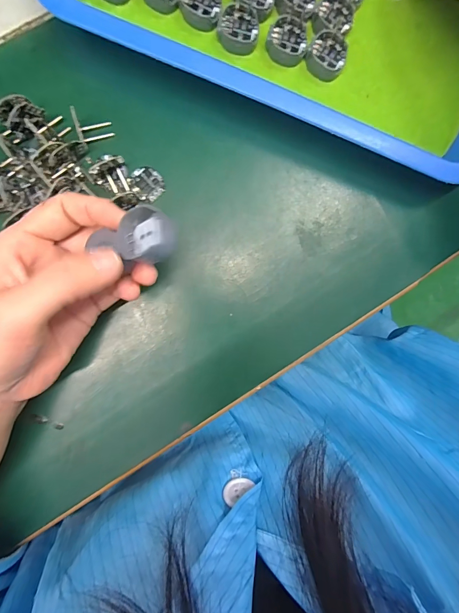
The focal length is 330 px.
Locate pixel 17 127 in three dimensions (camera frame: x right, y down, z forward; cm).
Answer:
(-13.5, -11.4, 21.2)

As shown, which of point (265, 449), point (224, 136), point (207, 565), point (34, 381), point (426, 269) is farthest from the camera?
point (426, 269)

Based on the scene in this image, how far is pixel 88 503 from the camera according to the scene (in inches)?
9.14

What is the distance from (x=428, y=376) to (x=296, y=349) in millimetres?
98

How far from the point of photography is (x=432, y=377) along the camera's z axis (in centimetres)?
24.2

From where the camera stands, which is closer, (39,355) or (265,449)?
(39,355)

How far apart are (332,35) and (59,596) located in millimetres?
376

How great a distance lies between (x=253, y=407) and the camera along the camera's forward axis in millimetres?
256

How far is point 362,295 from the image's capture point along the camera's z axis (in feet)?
0.836

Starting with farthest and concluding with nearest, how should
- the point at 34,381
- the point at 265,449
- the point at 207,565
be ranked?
the point at 265,449 > the point at 34,381 > the point at 207,565

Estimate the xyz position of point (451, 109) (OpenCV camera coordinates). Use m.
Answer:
(0.169, -0.150, 0.253)

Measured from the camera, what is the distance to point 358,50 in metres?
0.248

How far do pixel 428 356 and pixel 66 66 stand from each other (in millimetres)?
328

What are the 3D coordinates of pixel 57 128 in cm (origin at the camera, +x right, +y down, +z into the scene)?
(-11.7, -12.1, 22.5)

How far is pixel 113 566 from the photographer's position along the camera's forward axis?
174mm

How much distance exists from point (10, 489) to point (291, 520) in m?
0.186

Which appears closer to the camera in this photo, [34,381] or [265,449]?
[34,381]

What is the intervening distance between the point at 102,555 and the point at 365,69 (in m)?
0.362

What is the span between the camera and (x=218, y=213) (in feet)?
0.789

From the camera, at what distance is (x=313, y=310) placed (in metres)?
0.253

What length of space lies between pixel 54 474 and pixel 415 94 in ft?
1.264

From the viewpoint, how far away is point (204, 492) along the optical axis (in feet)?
0.630
